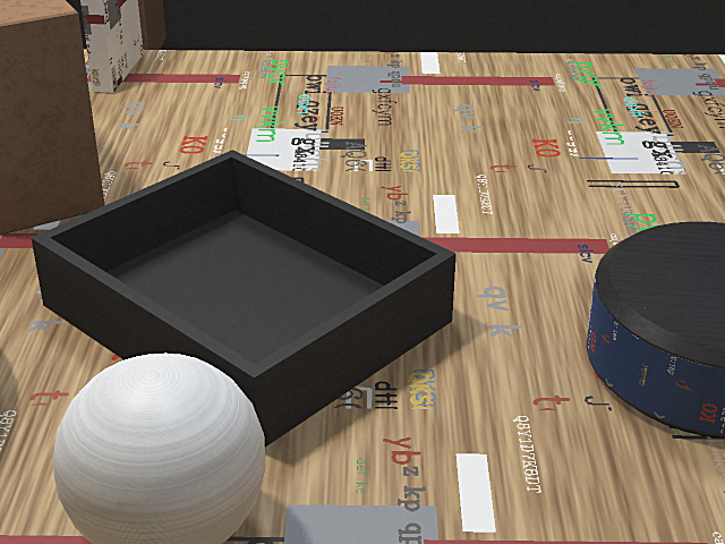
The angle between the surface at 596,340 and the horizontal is 90°.
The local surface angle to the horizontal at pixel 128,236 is 90°.
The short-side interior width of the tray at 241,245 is 8.6 centimeters.
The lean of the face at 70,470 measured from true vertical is 25°.
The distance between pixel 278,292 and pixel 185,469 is 14.3 centimeters.
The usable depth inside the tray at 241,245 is 2.4 centimeters.
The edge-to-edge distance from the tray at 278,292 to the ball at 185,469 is 1.3 centimeters.
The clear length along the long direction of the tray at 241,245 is 10.8 centimeters.
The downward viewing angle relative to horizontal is 33°.
